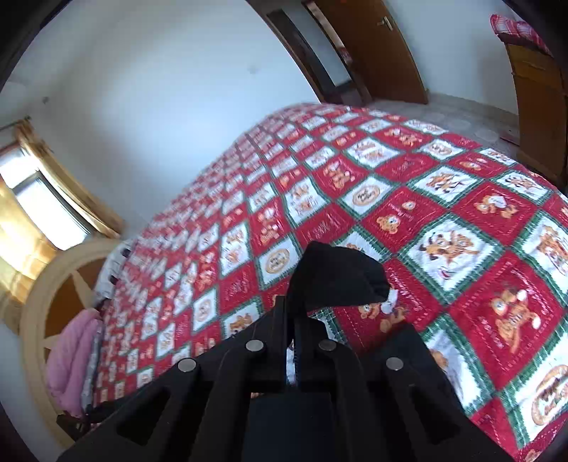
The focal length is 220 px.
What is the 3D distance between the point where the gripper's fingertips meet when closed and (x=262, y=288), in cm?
24.0

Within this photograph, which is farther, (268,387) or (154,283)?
(154,283)

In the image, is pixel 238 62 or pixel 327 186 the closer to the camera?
pixel 327 186

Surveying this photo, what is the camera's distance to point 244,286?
395 mm

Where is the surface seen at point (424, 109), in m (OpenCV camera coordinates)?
(1.375, -1.336, 1.526)

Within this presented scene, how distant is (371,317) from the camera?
0.209 meters

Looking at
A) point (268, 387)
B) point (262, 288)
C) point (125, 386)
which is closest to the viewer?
point (268, 387)

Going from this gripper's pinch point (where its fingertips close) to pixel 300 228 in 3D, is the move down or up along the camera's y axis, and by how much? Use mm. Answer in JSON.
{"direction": "up", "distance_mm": 67}

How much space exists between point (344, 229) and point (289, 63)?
236.6 cm

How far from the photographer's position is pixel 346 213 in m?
0.357

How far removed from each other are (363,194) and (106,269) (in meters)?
1.538

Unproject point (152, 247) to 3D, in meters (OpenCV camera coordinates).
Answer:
(-0.698, 0.018, 0.988)

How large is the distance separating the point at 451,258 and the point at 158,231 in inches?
51.48

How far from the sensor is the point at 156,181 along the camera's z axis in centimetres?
206.6

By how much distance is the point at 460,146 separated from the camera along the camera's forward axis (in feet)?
0.966

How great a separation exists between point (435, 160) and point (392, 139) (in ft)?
0.534

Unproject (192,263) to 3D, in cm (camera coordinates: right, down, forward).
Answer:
(-26.7, 5.6, 58.8)

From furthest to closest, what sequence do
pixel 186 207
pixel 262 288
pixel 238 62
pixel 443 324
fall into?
pixel 238 62
pixel 186 207
pixel 262 288
pixel 443 324

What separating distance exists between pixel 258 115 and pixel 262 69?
54.7cm

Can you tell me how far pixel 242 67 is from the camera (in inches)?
65.23

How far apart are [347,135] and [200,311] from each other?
589 millimetres

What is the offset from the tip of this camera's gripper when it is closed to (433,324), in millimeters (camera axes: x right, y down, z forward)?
(130, 34, 23)

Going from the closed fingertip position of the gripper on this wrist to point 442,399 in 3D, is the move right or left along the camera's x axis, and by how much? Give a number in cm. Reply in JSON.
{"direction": "right", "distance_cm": 4.8}

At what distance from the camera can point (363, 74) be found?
2028mm

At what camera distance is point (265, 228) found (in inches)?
19.14

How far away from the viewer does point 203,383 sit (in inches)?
2.40

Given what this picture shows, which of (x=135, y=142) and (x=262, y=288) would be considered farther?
(x=135, y=142)
